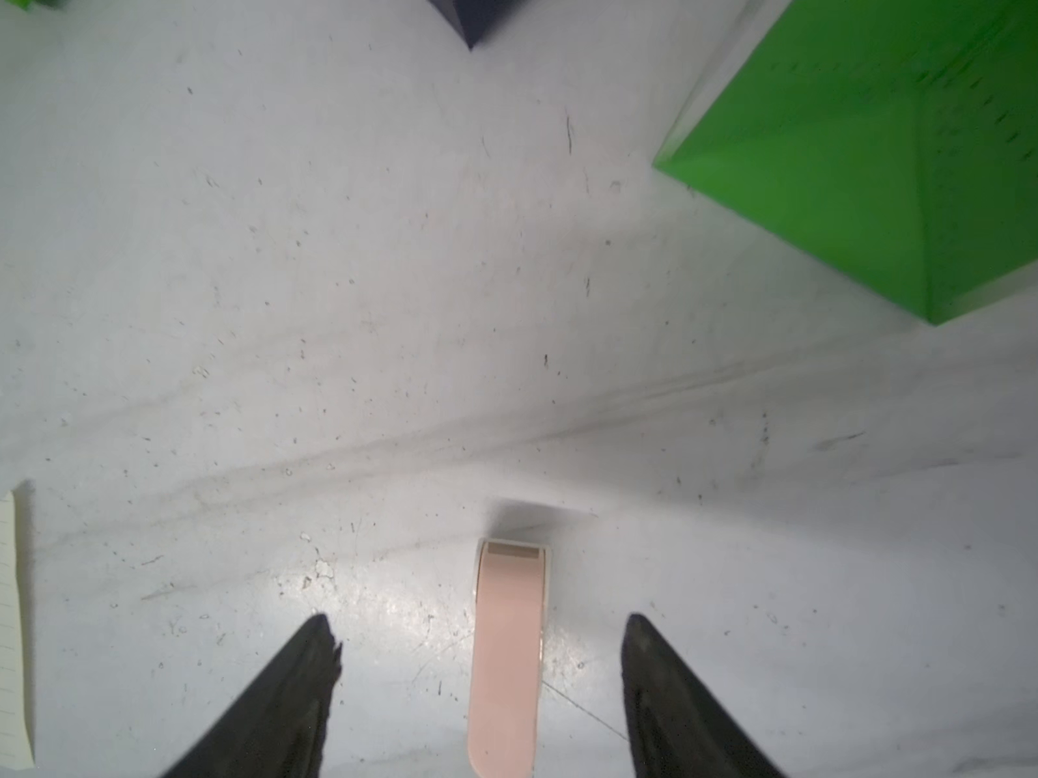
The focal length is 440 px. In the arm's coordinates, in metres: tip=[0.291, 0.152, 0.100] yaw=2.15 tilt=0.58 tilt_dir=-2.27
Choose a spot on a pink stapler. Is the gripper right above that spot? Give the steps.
Pink stapler: pixel (508, 650)
Going straight down, the gripper lands at: (509, 564)
Gap right in the picture ≈ 0.000 m
Gap up in the picture ≈ -0.027 m
Picture right, in the arm's axes = (cos(yaw), sin(yaw)) = (cos(2.15), sin(2.15)) = (-0.547, 0.837)
Picture up, in the arm's axes = (-sin(yaw), cos(yaw)) = (-0.837, -0.547)
Move = gap right · picture right + gap up · picture up = 0.000 · (-0.547, 0.837) + (-0.027) · (-0.837, -0.547) = (0.023, 0.015) m
Target = tip + move = (0.291, 0.152) + (0.023, 0.015) = (0.314, 0.167) m
Distance to move = √(0.023² + 0.015²) = 0.027 m
Lined up (within 0.02 m)? 0.027 ≥ 0.02, so no
